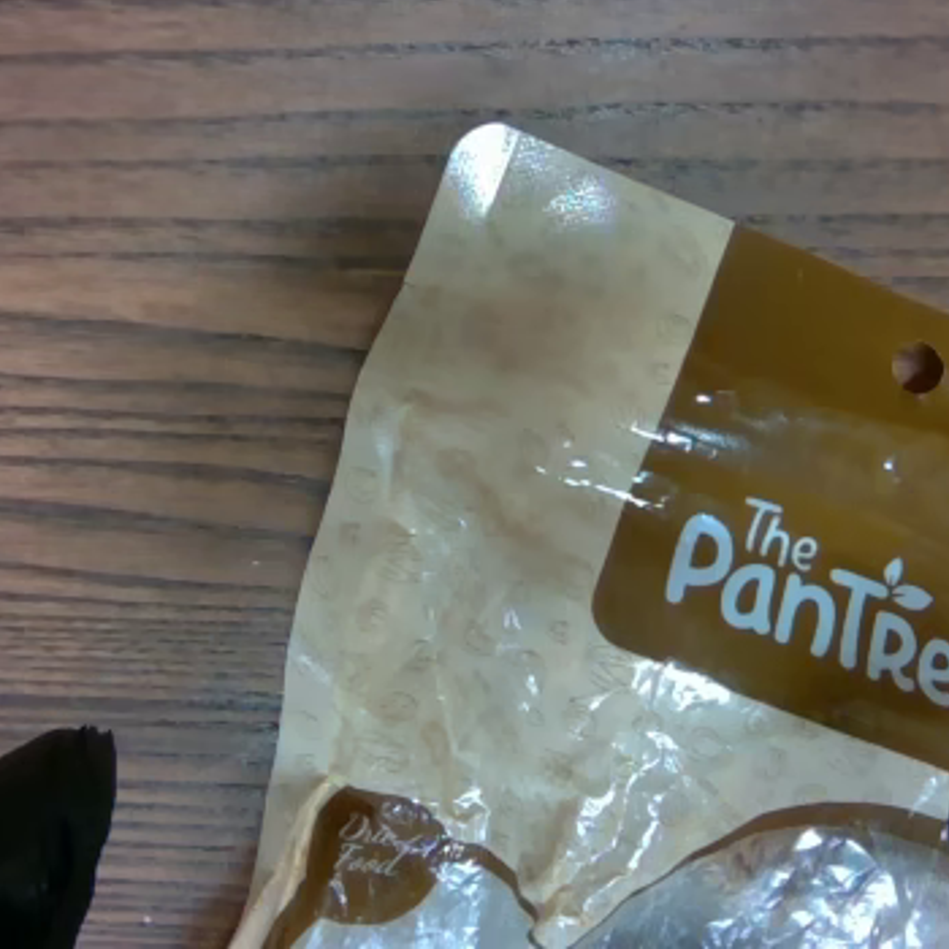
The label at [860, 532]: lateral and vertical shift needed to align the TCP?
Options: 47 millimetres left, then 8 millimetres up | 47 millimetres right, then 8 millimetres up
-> 47 millimetres right, then 8 millimetres up
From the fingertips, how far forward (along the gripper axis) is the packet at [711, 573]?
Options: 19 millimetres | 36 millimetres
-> 36 millimetres
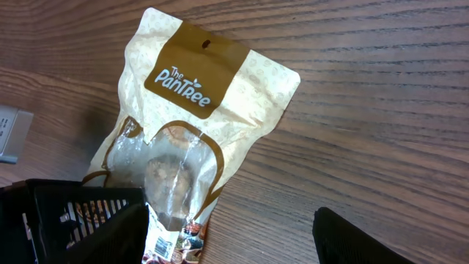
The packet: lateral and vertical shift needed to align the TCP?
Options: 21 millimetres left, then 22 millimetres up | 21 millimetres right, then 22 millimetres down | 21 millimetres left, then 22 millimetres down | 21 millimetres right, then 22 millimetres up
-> 21 millimetres left, then 22 millimetres up
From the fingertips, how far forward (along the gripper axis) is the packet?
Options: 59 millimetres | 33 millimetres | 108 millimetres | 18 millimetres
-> 108 millimetres
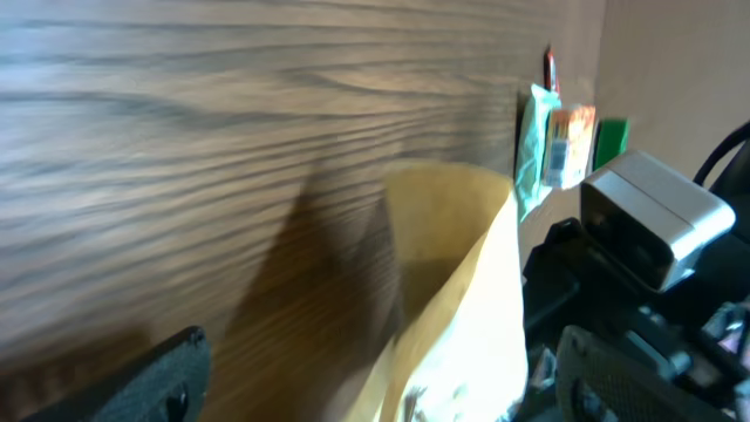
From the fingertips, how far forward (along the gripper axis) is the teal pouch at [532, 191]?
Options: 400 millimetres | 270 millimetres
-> 270 millimetres
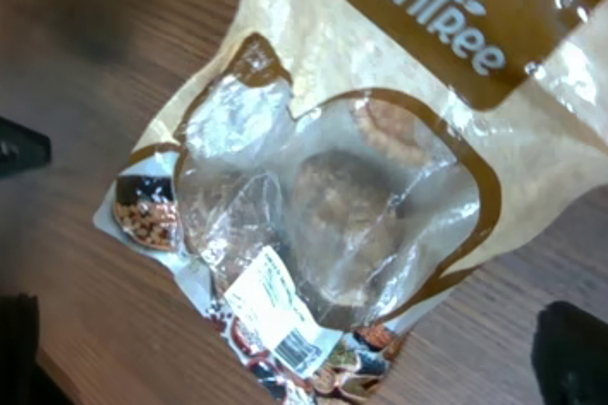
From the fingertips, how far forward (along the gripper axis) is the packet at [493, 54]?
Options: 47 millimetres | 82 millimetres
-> 82 millimetres
